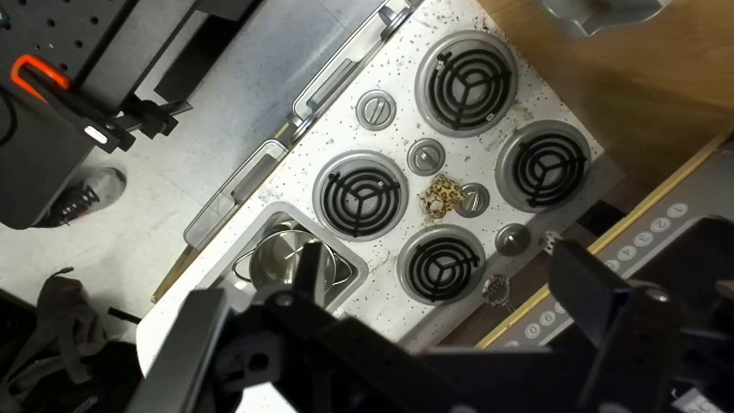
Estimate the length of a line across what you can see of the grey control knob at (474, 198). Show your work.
Actual size ≈ 5.1 cm
Edges: (468, 217), (479, 184)
Apparent size = sqrt((479 - 468)^2 + (217 - 184)^2) = 35 px
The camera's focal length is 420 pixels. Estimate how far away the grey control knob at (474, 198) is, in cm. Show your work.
Distance = focal length * actual size / apparent size = 420 * 5.1 / 35 = 61.2 cm
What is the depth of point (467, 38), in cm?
51.5
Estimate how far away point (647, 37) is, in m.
0.339
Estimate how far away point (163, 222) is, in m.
1.170
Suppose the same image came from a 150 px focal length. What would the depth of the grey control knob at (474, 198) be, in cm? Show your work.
Distance = focal length * actual size / apparent size = 150 * 5.1 / 35 = 21.9 cm
